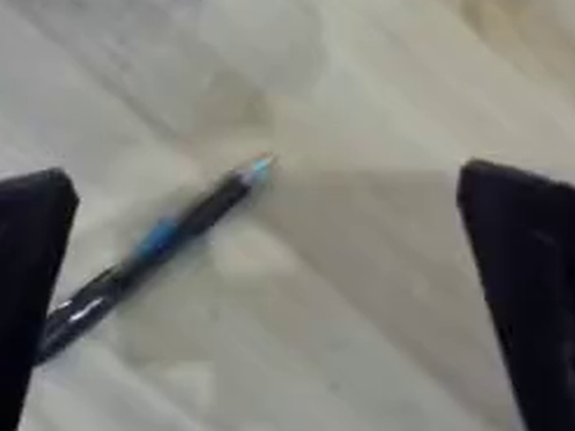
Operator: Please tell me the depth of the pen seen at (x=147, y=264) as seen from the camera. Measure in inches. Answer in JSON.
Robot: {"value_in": 15.4}
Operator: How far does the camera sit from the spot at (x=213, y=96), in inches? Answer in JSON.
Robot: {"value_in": 15.6}
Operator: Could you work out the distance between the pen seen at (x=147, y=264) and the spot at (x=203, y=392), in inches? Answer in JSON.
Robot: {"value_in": 2.6}
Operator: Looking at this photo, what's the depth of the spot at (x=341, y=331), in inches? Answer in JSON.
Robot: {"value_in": 16.2}
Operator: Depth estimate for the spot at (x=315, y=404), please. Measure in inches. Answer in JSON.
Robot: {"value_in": 16.2}
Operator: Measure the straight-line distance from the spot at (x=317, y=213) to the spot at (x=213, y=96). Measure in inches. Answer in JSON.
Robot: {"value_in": 2.9}
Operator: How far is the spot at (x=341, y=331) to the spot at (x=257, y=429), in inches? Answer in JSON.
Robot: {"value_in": 2.4}
